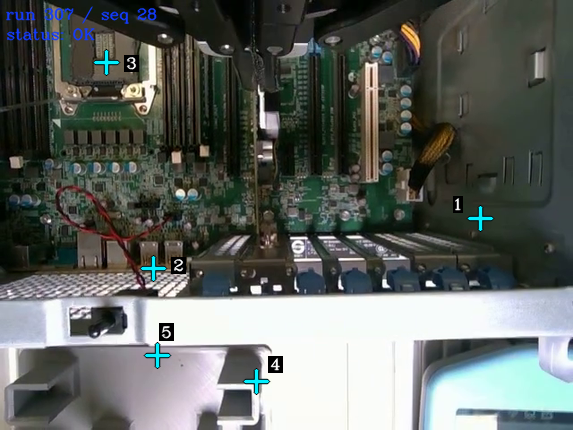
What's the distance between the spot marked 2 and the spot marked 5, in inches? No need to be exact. 4 inches.
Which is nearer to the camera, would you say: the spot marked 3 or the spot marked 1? The spot marked 1.
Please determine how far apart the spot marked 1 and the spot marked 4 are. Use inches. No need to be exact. 7 inches.
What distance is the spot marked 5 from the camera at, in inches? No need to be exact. 11 inches.
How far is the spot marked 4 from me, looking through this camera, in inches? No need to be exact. 10 inches.
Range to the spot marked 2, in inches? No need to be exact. 10 inches.
